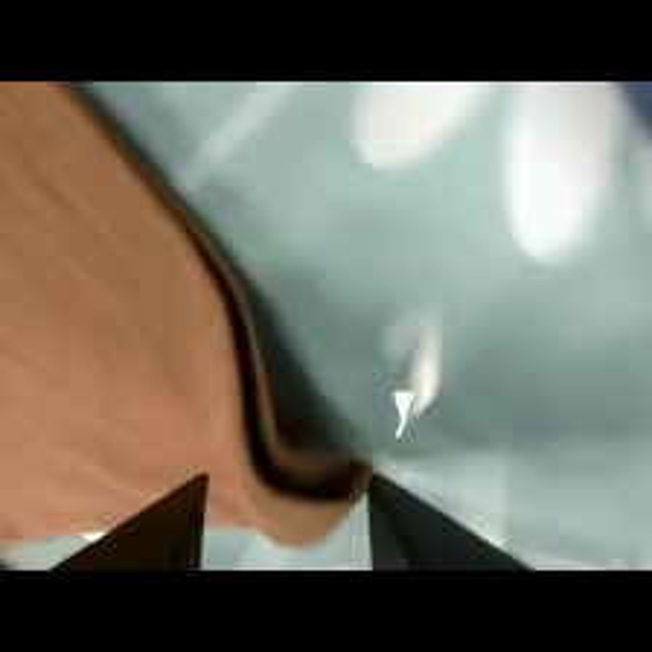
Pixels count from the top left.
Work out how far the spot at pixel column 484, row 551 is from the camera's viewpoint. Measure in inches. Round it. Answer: Around 6 in.
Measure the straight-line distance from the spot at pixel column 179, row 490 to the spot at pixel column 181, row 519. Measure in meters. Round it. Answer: Around 0.02 m.
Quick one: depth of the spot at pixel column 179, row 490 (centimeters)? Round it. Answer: Around 18 cm.
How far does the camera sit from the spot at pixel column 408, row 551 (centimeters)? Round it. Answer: Around 16 cm.
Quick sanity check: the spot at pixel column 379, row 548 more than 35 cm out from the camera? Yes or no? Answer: No.
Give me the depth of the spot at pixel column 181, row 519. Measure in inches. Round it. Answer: Around 6 in.
